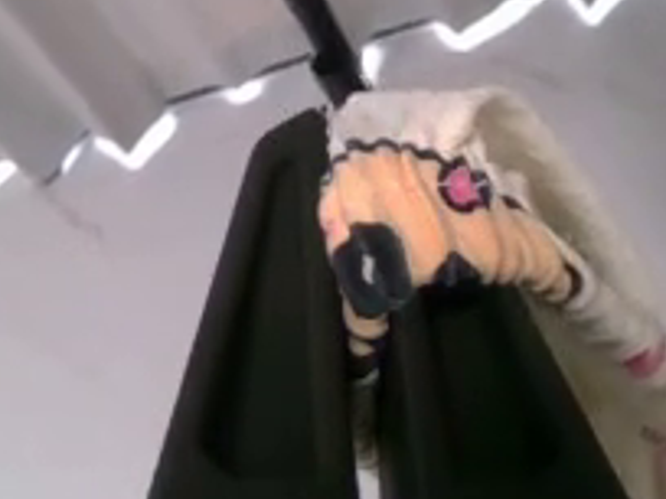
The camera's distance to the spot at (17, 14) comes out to 1.5 meters.
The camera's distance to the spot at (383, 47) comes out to 1.6 meters.
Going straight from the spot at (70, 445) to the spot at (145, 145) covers 0.5 meters.
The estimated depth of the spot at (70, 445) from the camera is 1.5 meters.
